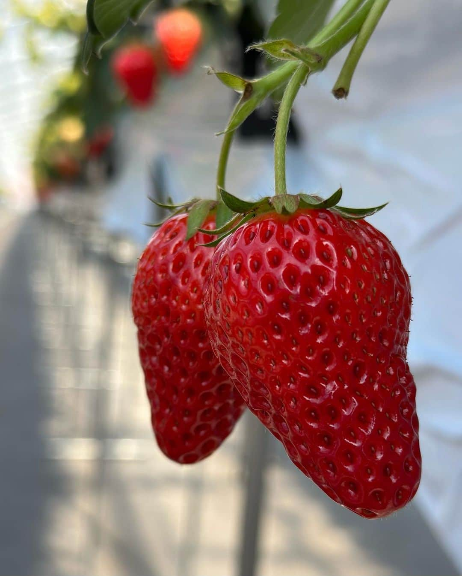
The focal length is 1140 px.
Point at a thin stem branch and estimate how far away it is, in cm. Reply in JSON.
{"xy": [284, 127], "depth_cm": 18.5}
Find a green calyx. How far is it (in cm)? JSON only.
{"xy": [281, 208], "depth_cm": 19.5}
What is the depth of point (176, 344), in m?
0.22
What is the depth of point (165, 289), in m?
0.22
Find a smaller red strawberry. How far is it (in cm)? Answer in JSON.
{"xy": [180, 345], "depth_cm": 22.2}
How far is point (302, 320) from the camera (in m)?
0.20
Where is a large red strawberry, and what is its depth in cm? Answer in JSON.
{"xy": [321, 348], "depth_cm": 19.4}
